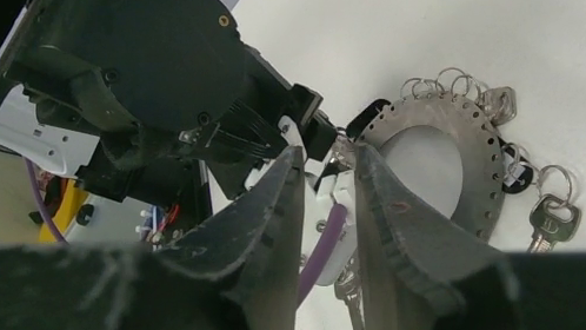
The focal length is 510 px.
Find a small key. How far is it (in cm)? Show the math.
Location: (555, 229)
Edge pixels: (530, 222), (578, 225)
Size in the image = √((578 - 530)² + (225 - 222)²) = 48 px
Physical size ≈ 2.4 cm
Depth = focal length × physical size / size in the image = 510 × 2.4 / 48 = 25.5 cm
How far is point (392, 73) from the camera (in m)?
0.42
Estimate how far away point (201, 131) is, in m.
0.25
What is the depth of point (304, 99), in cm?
27.8
